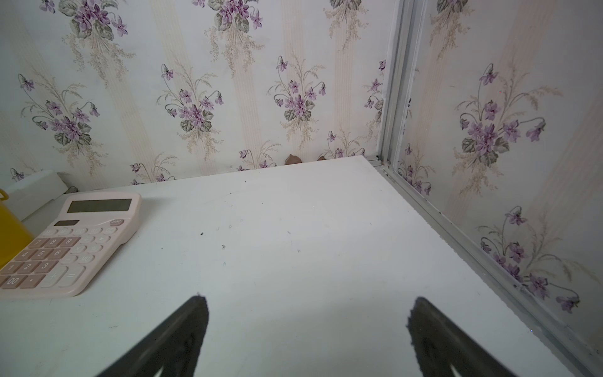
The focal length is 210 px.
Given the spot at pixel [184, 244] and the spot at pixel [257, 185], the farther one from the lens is the spot at pixel [257, 185].
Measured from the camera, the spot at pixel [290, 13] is 39.9 cm away.
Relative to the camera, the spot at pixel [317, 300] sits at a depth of 22.6 cm.
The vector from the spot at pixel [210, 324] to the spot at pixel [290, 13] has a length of 47.8 cm.
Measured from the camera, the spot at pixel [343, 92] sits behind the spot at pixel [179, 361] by 39.8 cm.
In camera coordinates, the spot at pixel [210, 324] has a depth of 21.1 cm.
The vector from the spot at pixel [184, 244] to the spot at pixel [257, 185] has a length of 16.4 cm.
